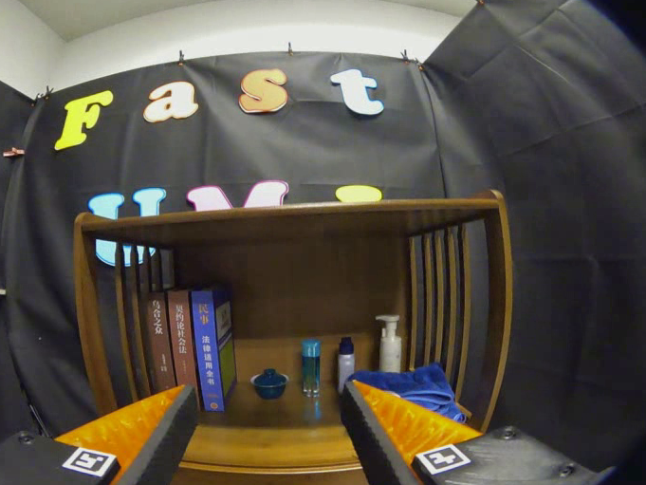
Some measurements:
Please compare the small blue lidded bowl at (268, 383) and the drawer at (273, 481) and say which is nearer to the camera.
Looks like the drawer.

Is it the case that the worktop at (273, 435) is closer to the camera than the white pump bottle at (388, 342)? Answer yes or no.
yes

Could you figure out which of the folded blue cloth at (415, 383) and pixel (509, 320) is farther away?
The folded blue cloth at (415, 383) sits farther back.

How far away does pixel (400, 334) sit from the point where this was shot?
Looks like 26.2 inches.

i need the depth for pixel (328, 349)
25.9 inches or so.

